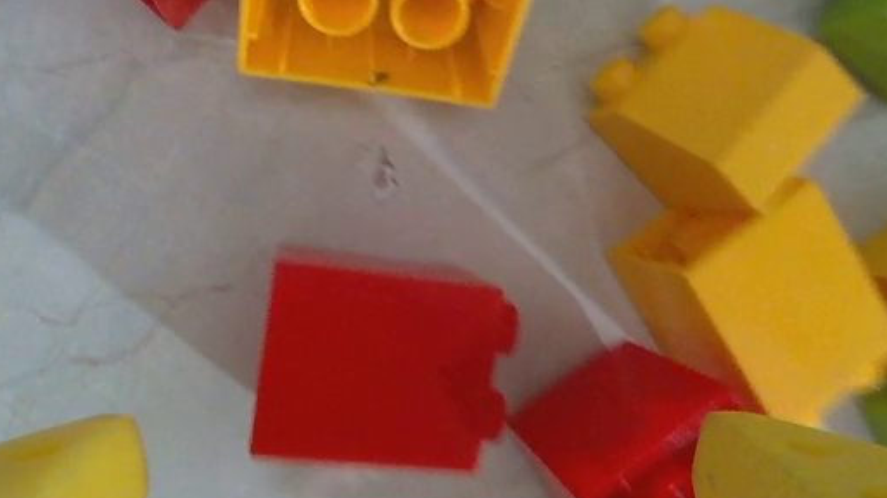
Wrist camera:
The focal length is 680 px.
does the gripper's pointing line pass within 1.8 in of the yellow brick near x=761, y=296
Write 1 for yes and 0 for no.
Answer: 0
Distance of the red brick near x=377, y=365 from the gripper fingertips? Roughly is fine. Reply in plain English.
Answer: From the fingertips, the distance to the red brick near x=377, y=365 comes to 2 cm.
